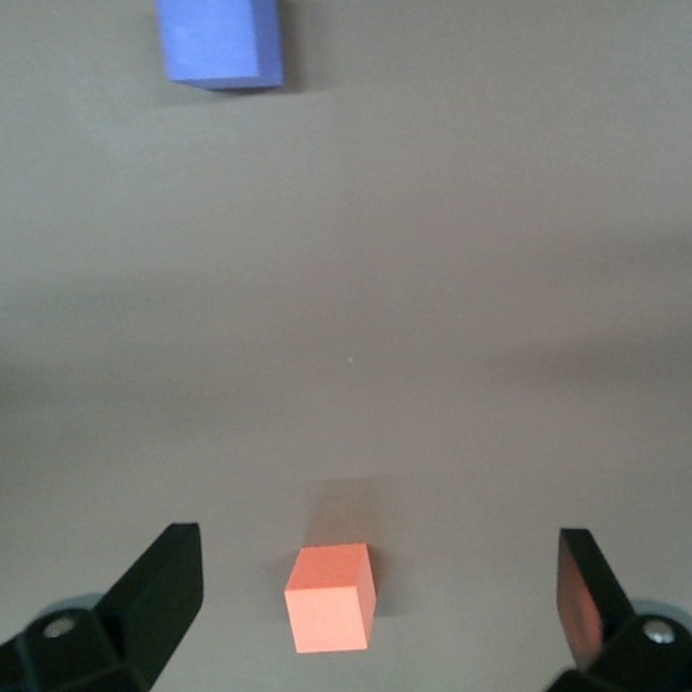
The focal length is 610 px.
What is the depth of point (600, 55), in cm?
43.0
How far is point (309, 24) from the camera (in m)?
0.43
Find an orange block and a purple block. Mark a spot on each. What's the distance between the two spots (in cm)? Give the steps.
Orange block: at (332, 598), depth ≈ 49.4 cm
Purple block: at (219, 30), depth ≈ 37.7 cm
Gap across the image ≈ 41.4 cm
Depth gap = 49.4 − 37.7 = 11.7 cm
Straight-line distance = √(gap across the image² + depth gap²) = √(41.4² + 11.7²) = 43.0 cm
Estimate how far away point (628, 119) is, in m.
0.44
